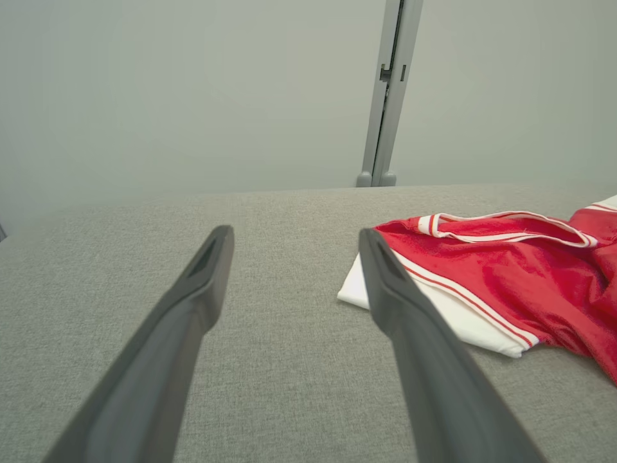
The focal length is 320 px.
Please tell me the depth of the point at (141, 23) as seen from the camera. about 571 millimetres
I want to know how far the point at (439, 121) is from the camera. about 790 millimetres
How much distance separates the camera from the point at (168, 33)? about 589 millimetres
am i right that the point at (459, 377) is further from camera than the point at (301, 28) no
How far from the camera would you say the point at (348, 164) is? about 823 millimetres
